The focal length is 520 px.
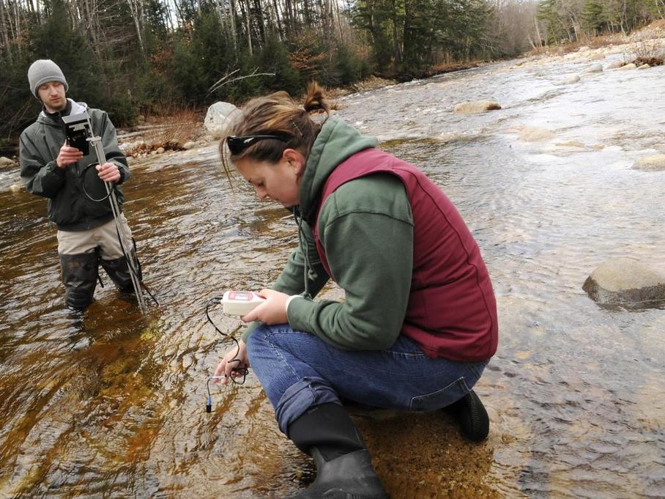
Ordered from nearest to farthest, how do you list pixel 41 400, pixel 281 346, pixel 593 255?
pixel 281 346 < pixel 41 400 < pixel 593 255

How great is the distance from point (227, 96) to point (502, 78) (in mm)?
12578

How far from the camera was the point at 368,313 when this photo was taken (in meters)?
1.49

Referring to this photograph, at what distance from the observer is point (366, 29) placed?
41.8 metres

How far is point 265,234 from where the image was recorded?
5.23m

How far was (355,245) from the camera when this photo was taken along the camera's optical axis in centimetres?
143

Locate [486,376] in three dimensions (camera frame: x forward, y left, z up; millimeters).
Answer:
(2403, -705, -580)

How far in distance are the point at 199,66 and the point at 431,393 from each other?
25.0 metres

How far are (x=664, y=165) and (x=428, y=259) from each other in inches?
188

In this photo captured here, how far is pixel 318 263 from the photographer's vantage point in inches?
81.9

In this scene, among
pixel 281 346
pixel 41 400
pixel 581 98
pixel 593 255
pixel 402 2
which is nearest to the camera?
pixel 281 346

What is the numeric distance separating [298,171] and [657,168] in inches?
192

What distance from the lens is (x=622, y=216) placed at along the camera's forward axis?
13.5ft

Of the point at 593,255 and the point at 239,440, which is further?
the point at 593,255

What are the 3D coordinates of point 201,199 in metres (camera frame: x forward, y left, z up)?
(7.41, 1.87, 0.71)

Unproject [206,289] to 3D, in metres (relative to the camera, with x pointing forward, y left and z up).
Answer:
(4.03, 0.98, -0.31)

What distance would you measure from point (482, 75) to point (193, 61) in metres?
14.4

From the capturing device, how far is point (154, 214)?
6.86m

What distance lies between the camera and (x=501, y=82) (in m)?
19.8

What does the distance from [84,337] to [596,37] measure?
51017mm

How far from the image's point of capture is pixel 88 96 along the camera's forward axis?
1990 centimetres

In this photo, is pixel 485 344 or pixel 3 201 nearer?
pixel 485 344

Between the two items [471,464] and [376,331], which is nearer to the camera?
[376,331]
